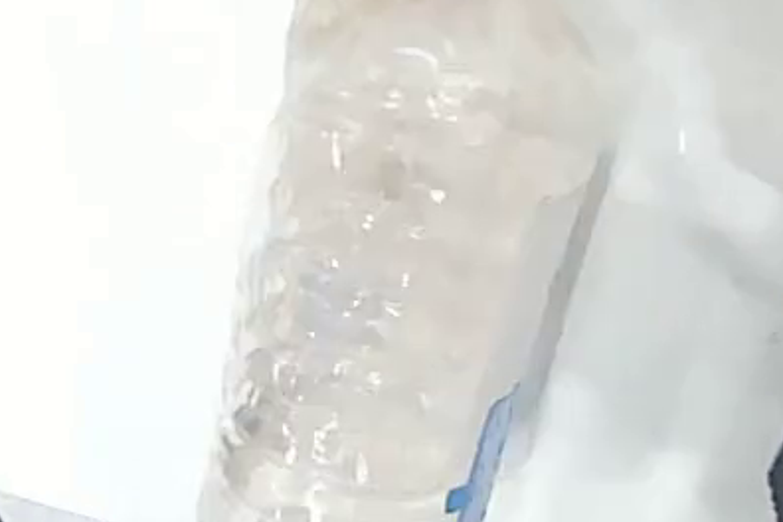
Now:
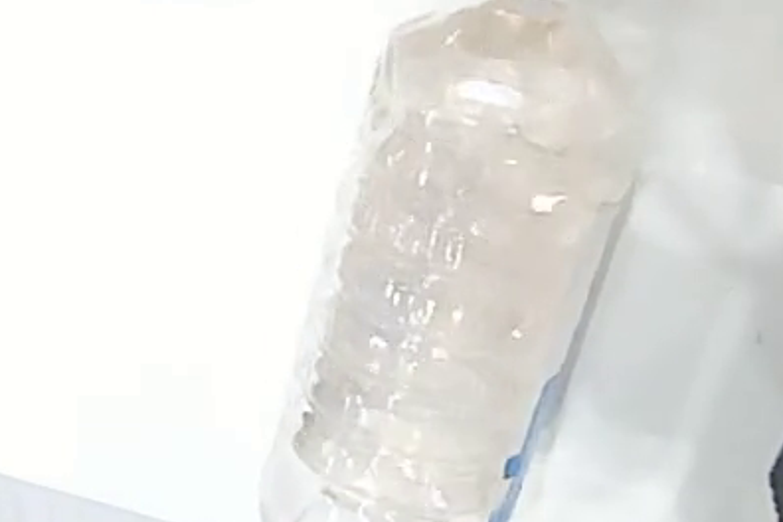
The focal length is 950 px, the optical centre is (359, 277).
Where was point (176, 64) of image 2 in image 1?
[95, 37]
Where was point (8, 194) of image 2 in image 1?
out of view
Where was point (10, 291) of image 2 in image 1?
out of view
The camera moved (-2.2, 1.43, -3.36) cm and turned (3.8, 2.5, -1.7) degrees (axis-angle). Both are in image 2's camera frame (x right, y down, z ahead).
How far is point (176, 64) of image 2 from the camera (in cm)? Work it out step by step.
Match in image 1: (95, 37)
Lens distortion: small
Corrected for the turn = (95, 37) rotated by (-3.8, -2.5, 1.7) degrees = (60, 92)
Disparity in x = 60 - 176 = -116 px
Pixels from centre = 60 - 359 = -299 px
Depth = (focal length * move right - pixels from centre * move ahead) / disparity = (950 * (-2.2) - (-299) * (-3.36)) / (-116) = (-2090 - 1004.64) / (-116) = -3094.64 / (-116) = 26.7 cm
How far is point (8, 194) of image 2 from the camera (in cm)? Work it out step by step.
Match in image 1: out of view, so can't triangulate
Depth ~ 29.5 cm
